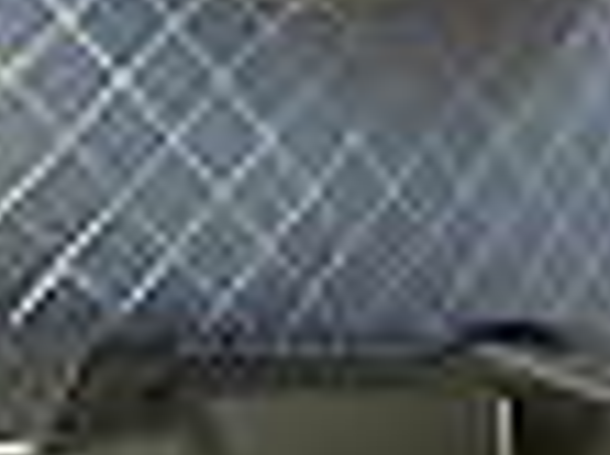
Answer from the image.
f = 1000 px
> Who is nearer to the camera, the spot at pixel column 260, row 238 or the spot at pixel column 549, row 72?
the spot at pixel column 260, row 238
> What is the distance between the spot at pixel column 549, row 72 and the spot at pixel column 260, row 238, measured point to point? Answer in centimetres.
31.9 cm
> Estimate the camera's range to the spot at pixel column 293, row 294. Answer in centimetres.
72.0 cm
